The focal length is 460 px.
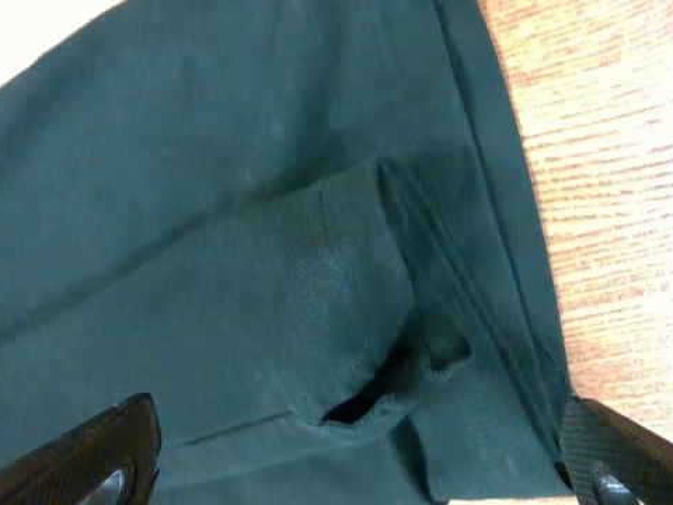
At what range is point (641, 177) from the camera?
0.428 feet

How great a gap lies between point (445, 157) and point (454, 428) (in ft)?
0.312

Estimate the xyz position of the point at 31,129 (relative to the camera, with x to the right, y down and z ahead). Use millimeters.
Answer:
(-127, -51, 197)

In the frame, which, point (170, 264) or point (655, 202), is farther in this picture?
point (170, 264)

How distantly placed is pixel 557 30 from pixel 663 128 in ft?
0.141

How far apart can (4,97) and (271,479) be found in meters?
0.196

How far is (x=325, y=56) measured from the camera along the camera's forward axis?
0.497 feet

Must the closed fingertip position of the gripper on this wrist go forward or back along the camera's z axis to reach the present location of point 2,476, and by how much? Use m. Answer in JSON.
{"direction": "back", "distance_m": 0.031}

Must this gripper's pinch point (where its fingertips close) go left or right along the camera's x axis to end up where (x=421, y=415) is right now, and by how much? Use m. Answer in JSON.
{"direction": "right", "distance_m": 0.024}

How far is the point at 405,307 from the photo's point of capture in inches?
6.10

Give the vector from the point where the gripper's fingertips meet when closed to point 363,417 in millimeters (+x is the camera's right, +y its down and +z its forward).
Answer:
(3, 26, 73)

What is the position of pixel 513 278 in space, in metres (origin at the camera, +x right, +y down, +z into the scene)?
(0.058, 0.009, 0.145)

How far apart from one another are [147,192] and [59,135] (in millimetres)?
46

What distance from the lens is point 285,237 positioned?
164mm

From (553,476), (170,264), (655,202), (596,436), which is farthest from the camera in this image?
(170,264)

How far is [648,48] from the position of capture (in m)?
0.124

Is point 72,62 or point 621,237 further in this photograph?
point 72,62

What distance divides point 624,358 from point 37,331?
243mm

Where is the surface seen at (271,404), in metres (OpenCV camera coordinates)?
(-0.025, 0.059, 0.179)

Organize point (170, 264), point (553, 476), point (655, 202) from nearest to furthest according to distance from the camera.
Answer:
point (655, 202), point (553, 476), point (170, 264)

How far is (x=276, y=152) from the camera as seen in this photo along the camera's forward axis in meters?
0.164

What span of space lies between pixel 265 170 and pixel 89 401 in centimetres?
13.9

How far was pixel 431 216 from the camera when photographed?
149mm

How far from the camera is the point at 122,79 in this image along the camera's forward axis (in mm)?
179

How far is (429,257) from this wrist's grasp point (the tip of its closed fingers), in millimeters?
69

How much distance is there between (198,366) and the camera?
0.189 meters

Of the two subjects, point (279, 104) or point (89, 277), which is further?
point (89, 277)
